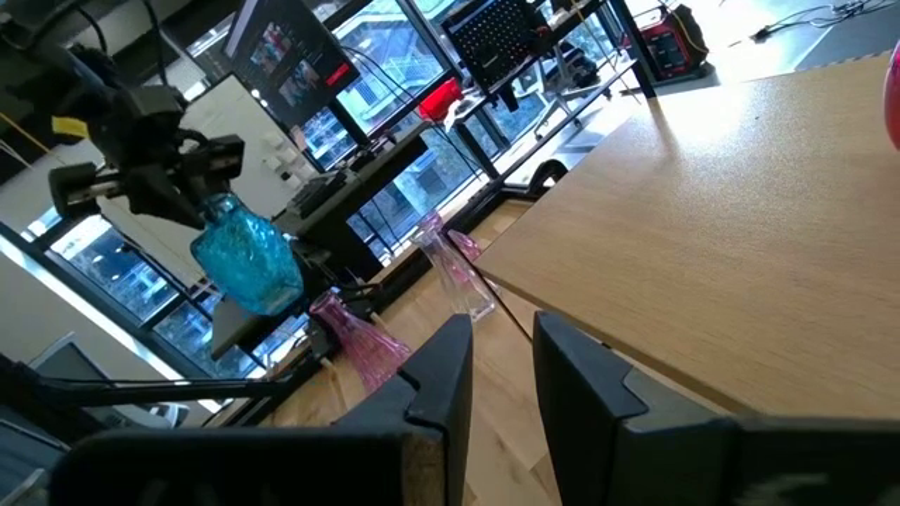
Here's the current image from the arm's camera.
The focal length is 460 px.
Input: please estimate depth for the pink vase near (360, 335)
Answer in a sentence.
Output: The pink vase near (360, 335) sits about 0.695 m away.
Input: Give the depth of the blue vase near (242, 248) relative to the camera. Tell me briefly.
Output: Maybe 0.431 m.
Input: how wide would u say the blue vase near (242, 248) is
Answer in a sentence.
Output: I'd say 0.078 m.
Input: Actual length of the blue vase near (242, 248), please. Tell me briefly.
Output: Estimated 0.128 m.
